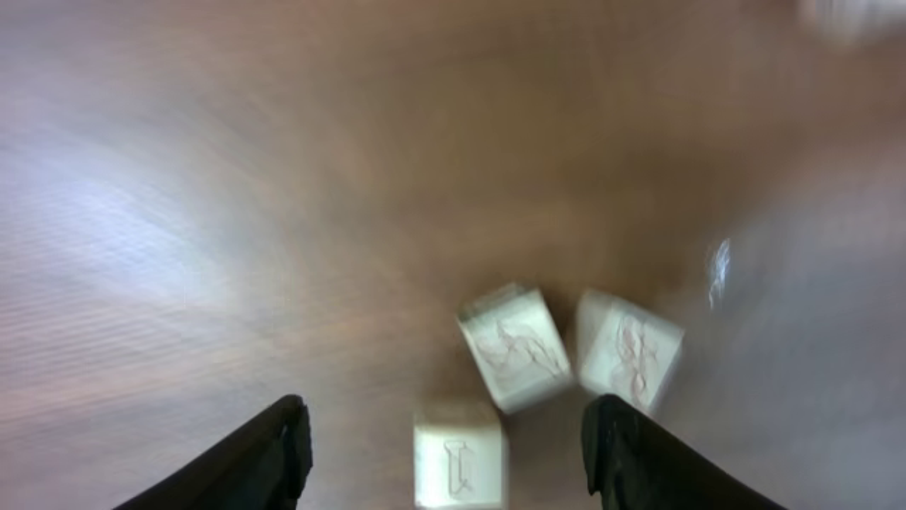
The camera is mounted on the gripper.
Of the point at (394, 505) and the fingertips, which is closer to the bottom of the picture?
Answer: The point at (394, 505) is nearer the bottom of the picture than the fingertips.
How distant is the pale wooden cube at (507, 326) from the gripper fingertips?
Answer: About 0.070 m straight-line.
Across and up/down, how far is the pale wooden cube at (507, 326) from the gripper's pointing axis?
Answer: Shift 0.019 m right and 0.021 m down.
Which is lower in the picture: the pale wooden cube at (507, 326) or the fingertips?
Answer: In the picture, the fingertips appear lower than the pale wooden cube at (507, 326).
